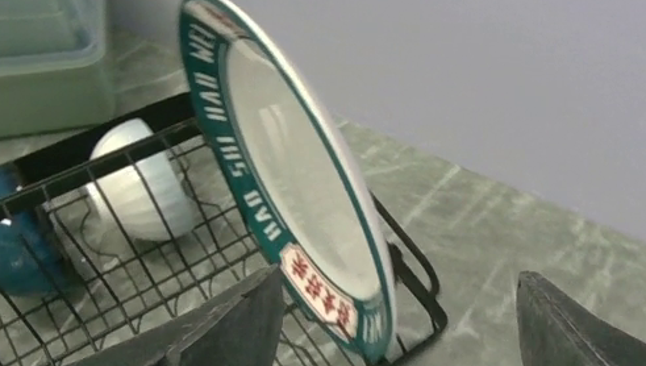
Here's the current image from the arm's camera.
Find the distance between point x=284, y=102 and the camera.
Approximately 301 mm
Report the depth value at point x=469, y=273.
Approximately 603 mm
Quick check: how far is point x=294, y=266 from point x=500, y=237?
Approximately 338 mm
Camera distance of point x=294, y=266?
Approximately 374 mm
distance from camera to point x=300, y=219?
Approximately 360 mm
Camera-to-point x=500, y=237 range?
Approximately 630 mm
